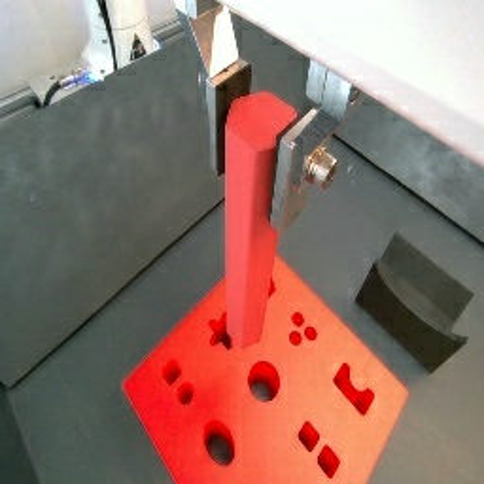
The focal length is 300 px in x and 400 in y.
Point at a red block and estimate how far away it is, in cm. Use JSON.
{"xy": [254, 125], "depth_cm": 13.3}
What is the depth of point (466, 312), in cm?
43.8
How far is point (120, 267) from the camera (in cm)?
43.1
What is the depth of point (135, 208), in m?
0.44
